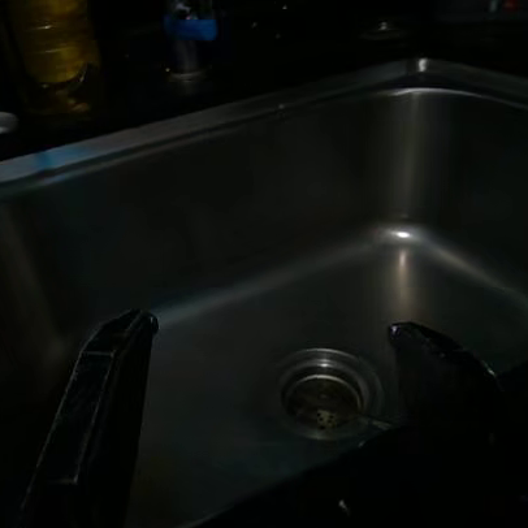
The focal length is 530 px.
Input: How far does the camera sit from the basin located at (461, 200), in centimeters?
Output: 56.3
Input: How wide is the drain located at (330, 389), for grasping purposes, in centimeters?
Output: 9.5
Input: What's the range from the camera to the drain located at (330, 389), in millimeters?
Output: 500
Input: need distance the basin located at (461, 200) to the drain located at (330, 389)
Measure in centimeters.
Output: 24.9
